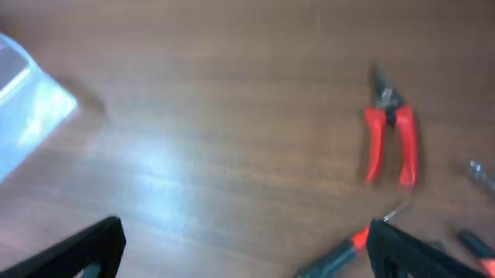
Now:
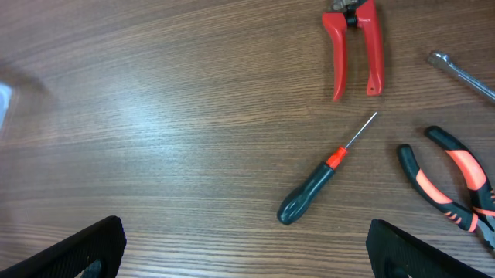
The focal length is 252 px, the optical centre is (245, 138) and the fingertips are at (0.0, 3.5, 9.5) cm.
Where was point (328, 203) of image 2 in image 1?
out of view
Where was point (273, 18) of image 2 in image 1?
[319, 101]
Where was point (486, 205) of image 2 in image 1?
out of view
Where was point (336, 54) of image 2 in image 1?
[373, 141]
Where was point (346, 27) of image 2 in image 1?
[385, 122]
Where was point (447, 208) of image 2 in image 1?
out of view
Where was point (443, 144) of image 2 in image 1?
[477, 249]
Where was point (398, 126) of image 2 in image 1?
[429, 221]
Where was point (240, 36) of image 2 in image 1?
[286, 109]
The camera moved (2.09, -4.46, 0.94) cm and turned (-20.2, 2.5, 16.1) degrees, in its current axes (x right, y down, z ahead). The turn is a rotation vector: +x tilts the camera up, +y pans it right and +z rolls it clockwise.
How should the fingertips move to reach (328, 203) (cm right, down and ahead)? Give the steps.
Same point in image 1: out of view, so can't triangulate
Depth ≈ 25.9 cm
Right of the camera ≈ 8.7 cm
Down from the camera ≈ 6.8 cm
From the fingertips = (right, down, depth) - fingertips = (8.7, 6.8, 25.9) - (0.0, 3.5, 9.5) = (8.7, 3.3, 16.4) cm
Would closing now pinch that exact spot? no
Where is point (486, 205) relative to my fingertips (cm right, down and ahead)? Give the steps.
Same point in image 1: out of view, so can't triangulate
Depth ≈ 21.0 cm
Right of the camera ≈ 20.4 cm
Down from the camera ≈ 5.7 cm
From the fingertips = (right, down, depth) - fingertips = (20.4, 5.7, 21.0) - (0.0, 3.5, 9.5) = (20.4, 2.2, 11.5) cm
Would closing now pinch that exact spot? no
